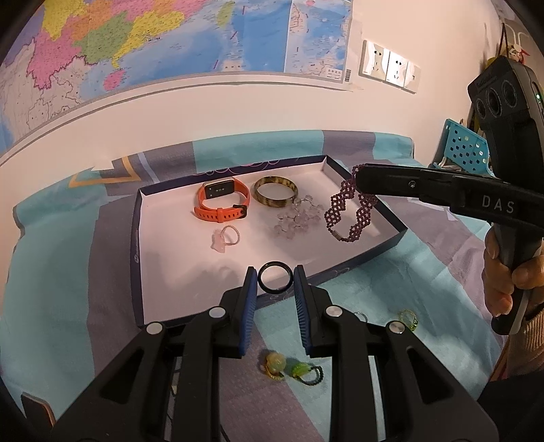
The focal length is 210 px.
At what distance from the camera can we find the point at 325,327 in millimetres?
72

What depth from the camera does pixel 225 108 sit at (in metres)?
0.302

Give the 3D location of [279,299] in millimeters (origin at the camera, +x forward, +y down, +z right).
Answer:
(175, 71, 5)

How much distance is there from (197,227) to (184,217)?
27 mm

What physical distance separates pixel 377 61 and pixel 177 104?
0.423 metres

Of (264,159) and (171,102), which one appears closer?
(171,102)

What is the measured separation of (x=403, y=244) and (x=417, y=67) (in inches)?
20.40

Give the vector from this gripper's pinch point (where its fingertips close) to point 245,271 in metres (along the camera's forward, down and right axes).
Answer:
(0.068, 0.016, -0.027)

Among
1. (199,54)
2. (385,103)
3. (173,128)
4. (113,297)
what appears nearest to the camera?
(113,297)

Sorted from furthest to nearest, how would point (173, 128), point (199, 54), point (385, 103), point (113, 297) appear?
point (385, 103)
point (173, 128)
point (199, 54)
point (113, 297)

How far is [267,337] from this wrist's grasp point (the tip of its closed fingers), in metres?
0.068

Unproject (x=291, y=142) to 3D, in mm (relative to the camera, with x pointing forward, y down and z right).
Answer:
(372, -143, 33)

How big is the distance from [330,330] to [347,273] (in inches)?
5.82

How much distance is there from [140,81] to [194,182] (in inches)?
7.28

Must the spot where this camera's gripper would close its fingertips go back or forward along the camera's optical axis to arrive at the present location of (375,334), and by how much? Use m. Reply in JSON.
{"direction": "back", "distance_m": 0.063}

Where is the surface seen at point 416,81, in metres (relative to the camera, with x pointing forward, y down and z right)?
(0.390, -0.391, 0.404)

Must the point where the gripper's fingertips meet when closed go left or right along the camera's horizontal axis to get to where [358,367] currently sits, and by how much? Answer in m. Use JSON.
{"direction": "right", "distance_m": 0.026}

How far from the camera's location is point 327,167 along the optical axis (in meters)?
0.338

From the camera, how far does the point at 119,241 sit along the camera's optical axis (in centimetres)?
20.1

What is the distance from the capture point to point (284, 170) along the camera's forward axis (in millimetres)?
316

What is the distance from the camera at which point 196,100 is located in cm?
27.2

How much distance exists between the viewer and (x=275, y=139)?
0.359 m

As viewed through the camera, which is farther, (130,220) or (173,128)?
(173,128)

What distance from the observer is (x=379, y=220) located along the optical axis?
0.260 meters

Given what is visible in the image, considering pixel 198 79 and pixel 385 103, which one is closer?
pixel 198 79

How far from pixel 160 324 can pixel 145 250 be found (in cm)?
16.5

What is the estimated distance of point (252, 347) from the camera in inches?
5.76
